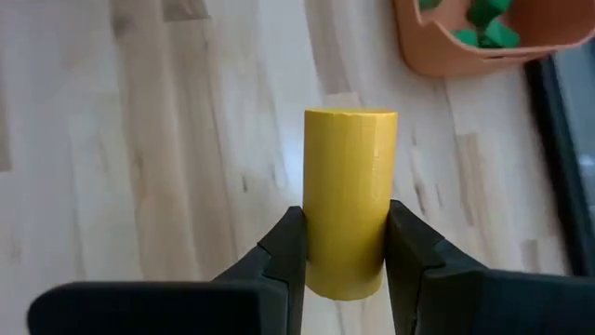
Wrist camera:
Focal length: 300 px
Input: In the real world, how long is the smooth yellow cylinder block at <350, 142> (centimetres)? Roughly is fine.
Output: 6 centimetres.
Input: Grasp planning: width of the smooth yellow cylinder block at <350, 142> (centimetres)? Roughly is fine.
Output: 3 centimetres.
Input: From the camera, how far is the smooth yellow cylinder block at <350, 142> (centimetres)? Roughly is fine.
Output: 9 centimetres.
